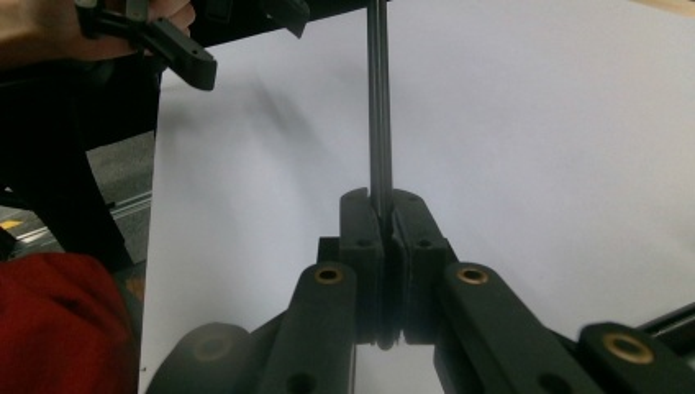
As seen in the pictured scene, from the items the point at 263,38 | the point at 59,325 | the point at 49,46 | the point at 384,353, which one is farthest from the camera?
the point at 263,38

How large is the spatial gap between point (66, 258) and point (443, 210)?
31.0 cm

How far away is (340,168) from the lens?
251mm

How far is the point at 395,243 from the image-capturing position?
0.083 meters

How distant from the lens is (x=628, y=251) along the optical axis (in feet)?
0.573

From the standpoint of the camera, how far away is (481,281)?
0.070m

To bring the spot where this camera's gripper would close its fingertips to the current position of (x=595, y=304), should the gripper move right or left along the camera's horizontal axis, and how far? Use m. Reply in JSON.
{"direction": "right", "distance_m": 0.103}

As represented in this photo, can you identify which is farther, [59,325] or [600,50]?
[600,50]

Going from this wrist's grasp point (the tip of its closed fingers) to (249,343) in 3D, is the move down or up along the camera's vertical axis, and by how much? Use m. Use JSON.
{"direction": "down", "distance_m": 0.017}

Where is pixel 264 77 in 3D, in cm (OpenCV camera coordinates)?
(-8.5, -12.2, 36.8)

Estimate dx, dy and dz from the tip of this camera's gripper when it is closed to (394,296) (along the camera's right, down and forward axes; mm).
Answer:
(2, 17, -28)

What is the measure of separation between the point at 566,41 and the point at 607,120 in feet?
0.422

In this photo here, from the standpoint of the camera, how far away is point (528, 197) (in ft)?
0.682

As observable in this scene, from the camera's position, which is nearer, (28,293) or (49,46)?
(28,293)

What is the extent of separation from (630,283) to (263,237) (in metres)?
0.190

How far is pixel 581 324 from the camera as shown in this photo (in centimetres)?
15.4

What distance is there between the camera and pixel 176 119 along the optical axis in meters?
0.336

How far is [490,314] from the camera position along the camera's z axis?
60mm

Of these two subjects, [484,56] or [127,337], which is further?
[484,56]

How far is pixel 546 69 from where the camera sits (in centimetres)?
30.4

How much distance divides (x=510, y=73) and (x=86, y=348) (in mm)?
368

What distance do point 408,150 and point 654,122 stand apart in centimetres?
16.4

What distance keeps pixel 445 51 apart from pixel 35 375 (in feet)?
1.292

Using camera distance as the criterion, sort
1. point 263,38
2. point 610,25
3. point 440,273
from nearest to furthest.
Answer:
1. point 440,273
2. point 610,25
3. point 263,38

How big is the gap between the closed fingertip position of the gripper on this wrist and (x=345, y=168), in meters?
0.141

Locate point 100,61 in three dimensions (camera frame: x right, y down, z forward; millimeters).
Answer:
(-217, -119, 312)

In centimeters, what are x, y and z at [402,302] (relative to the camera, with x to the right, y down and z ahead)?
(1.3, 2.4, 8.1)
